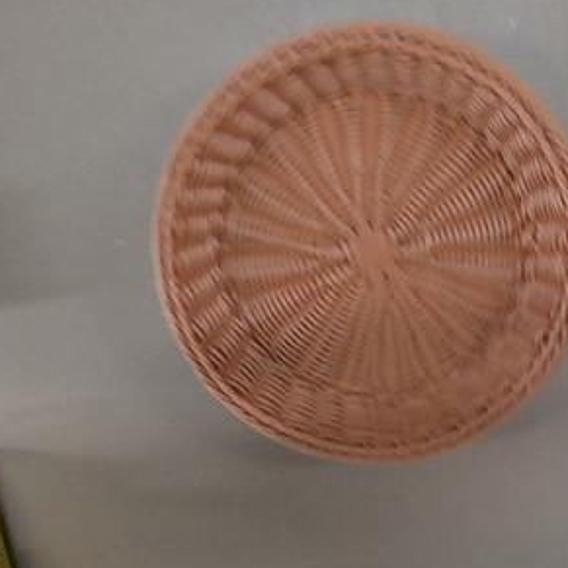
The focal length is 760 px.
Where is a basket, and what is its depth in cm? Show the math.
Location: (371, 225)
Edge pixels: (372, 24), (372, 459)
Size in pixels = 459 - 24 = 435 px
True size ≈ 28.8 cm
Depth = focal length × true size / size in pixels = 760 × 28.8 / 435 = 50.3 cm
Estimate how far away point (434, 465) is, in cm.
60.6
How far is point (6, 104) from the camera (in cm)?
53.1
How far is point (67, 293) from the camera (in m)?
0.567
